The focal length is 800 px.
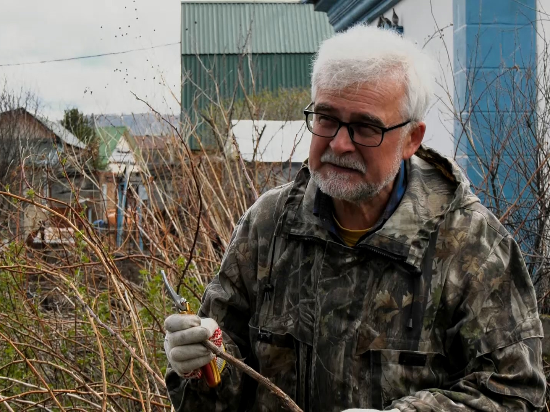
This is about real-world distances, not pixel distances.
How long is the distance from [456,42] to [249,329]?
5.18 meters

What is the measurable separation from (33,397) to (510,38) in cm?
482

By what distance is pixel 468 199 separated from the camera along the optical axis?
2.47 meters

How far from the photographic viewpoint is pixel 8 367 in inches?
186

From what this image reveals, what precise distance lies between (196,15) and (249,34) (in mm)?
17833

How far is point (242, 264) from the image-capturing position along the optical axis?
8.64 ft

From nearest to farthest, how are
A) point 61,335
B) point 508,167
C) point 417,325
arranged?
1. point 417,325
2. point 61,335
3. point 508,167

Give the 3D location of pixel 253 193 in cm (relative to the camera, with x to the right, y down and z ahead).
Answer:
(-17, -10, 633)

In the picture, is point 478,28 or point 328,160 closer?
point 328,160

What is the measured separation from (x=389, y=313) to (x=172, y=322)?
64 centimetres

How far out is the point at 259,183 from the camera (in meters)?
7.28

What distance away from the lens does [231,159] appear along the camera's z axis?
7.48m

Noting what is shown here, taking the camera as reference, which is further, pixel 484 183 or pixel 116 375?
pixel 484 183

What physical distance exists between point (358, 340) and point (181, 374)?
54 cm

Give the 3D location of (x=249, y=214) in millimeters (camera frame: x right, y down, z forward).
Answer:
(-84, 29, 2696)

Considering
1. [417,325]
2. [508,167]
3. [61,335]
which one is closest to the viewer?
[417,325]

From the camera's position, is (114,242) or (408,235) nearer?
(408,235)

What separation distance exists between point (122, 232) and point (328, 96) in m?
4.95

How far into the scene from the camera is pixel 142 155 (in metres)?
7.24

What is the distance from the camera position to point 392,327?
2.38m

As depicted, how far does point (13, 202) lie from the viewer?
5.97 metres

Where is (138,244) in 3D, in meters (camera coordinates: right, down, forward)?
(-1.05, 0.29, 6.14)

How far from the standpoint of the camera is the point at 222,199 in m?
6.42
